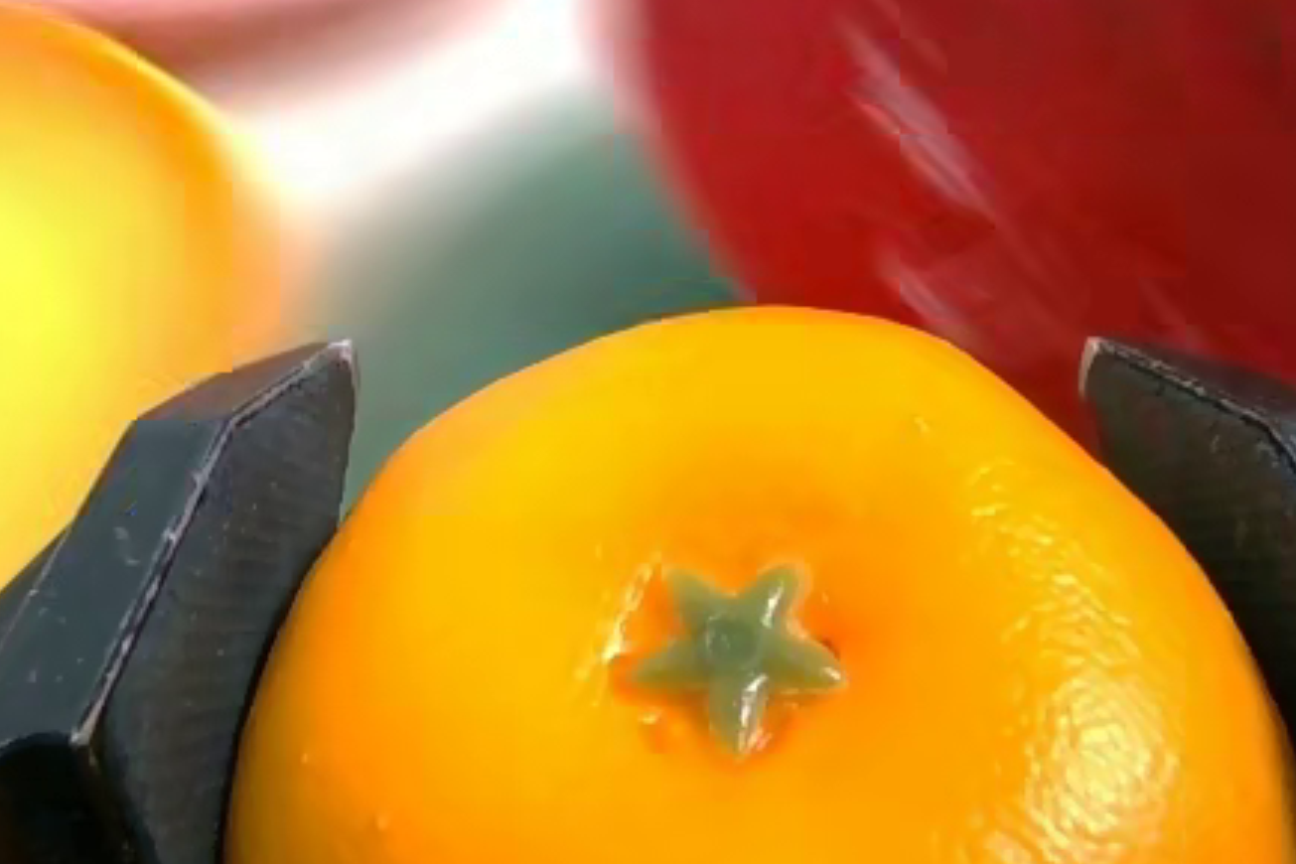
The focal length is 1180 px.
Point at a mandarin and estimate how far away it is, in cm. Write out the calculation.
Location: (764, 677)
Endpoints: (275, 649), (1243, 649)
Size in pixels = 1243 − 275 = 968 px
True size ≈ 5.9 cm
Distance from the camera = focal length × true size / size in pixels = 1180 × 5.9 / 968 = 7.2 cm
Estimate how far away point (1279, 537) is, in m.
0.071
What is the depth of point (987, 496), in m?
0.073
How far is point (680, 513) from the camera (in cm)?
7.5
